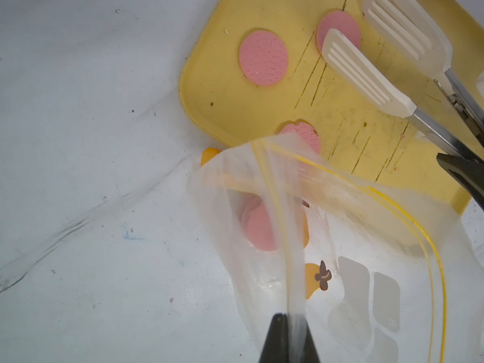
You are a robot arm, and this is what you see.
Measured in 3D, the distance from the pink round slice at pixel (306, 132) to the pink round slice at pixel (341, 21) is 9.6 centimeters.
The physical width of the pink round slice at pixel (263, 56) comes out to 4.1 centimeters.
